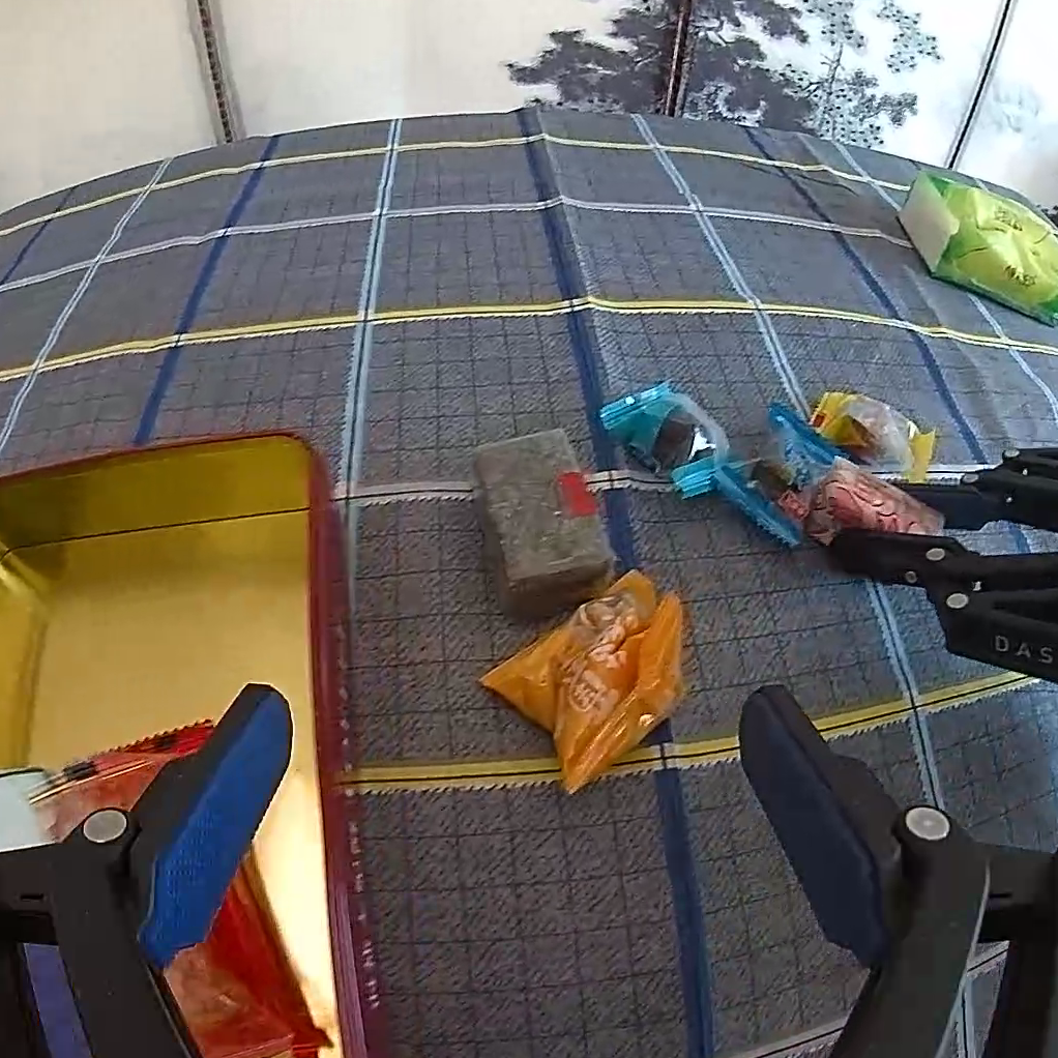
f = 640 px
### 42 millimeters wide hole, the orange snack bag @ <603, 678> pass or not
No.

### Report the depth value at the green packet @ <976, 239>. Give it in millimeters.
322 millimeters.

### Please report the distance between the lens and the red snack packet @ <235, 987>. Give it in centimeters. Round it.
13 centimeters.

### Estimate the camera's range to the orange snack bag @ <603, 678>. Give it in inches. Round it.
7 inches.

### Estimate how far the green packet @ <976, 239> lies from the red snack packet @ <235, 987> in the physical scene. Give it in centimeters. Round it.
55 centimeters.

